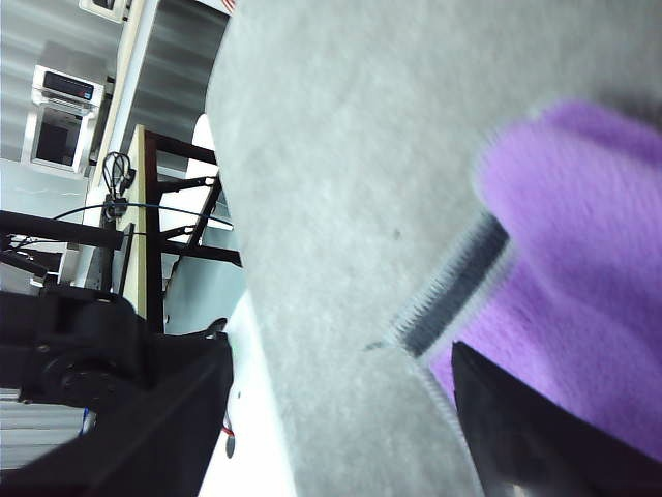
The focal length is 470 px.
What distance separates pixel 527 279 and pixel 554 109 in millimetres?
53

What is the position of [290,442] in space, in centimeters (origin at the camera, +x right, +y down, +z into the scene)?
(-3.0, 11.8, 28.4)

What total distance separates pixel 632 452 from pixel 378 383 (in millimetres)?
154

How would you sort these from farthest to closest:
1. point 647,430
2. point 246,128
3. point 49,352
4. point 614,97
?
point 246,128 > point 49,352 > point 614,97 > point 647,430

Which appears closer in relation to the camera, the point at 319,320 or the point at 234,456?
the point at 319,320

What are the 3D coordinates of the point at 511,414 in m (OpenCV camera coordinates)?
(0.032, 0.031, 0.088)

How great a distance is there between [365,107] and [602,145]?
164 millimetres

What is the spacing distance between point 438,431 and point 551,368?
6.3cm

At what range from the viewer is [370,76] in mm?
273

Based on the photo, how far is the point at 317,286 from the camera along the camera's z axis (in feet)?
0.942

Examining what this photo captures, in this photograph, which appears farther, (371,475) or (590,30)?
(371,475)

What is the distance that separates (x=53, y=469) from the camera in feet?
0.228

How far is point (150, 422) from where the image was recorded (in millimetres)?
83

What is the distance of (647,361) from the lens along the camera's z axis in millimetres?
122

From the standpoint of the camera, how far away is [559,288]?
0.141 metres

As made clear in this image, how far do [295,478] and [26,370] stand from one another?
192 mm

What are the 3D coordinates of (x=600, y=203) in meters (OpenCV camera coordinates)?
(0.070, -0.012, 0.127)

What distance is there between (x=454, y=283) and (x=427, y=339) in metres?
0.023

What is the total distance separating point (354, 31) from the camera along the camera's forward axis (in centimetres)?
30.0

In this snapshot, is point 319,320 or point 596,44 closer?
point 596,44

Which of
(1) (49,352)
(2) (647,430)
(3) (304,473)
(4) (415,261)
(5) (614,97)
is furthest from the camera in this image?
(1) (49,352)

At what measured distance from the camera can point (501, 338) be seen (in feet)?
0.510

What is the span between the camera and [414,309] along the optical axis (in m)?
0.178
